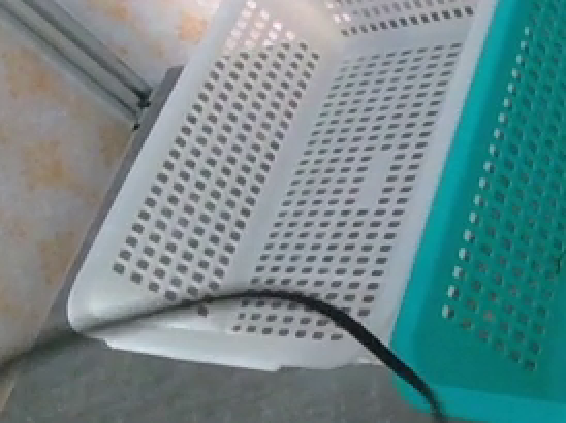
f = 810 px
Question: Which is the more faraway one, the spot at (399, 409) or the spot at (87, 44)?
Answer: The spot at (87, 44).

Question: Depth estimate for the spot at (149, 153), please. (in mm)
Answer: 605 mm.

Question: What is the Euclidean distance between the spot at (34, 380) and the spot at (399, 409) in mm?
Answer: 373 mm.

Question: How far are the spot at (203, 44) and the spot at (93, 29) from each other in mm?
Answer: 272 mm.

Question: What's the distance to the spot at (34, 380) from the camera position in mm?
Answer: 733 mm.

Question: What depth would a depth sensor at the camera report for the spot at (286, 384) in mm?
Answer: 552 mm.

